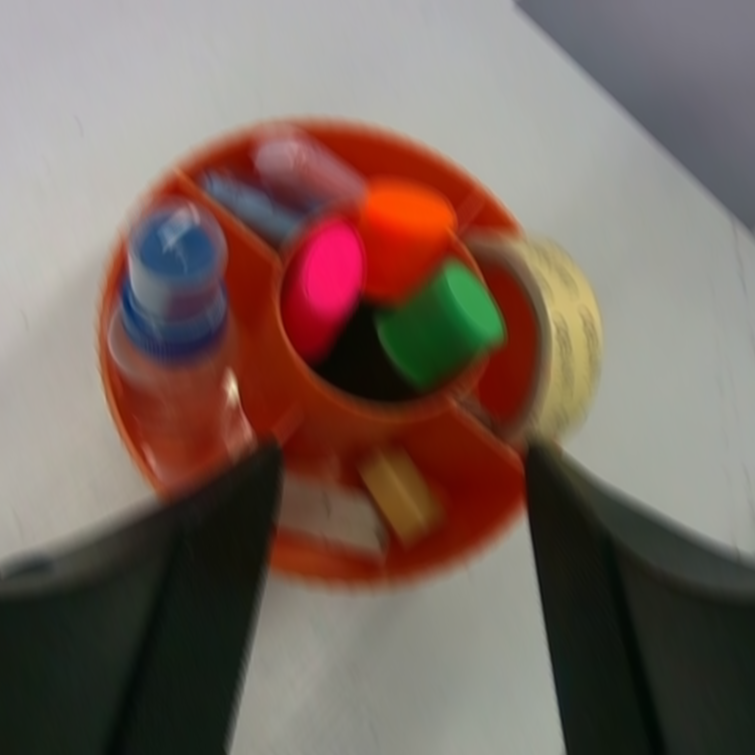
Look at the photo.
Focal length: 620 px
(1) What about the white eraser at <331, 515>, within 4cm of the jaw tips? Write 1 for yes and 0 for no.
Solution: 0
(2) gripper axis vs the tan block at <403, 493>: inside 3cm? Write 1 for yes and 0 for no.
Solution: 0
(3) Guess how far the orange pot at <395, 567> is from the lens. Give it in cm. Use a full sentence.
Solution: Seen from the camera, the orange pot at <395, 567> lies at a depth of 20.3cm.
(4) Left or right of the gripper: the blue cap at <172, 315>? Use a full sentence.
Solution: The blue cap at <172, 315> lies to the gripper's left.
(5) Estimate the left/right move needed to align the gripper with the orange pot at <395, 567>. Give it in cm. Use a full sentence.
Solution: The sideways correction needed to align the end effector with the orange pot at <395, 567> is 0.3cm to the left.
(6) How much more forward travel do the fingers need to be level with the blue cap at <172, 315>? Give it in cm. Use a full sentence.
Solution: The remaining forward travel before the fingers are even with the blue cap at <172, 315> is 1.1cm.
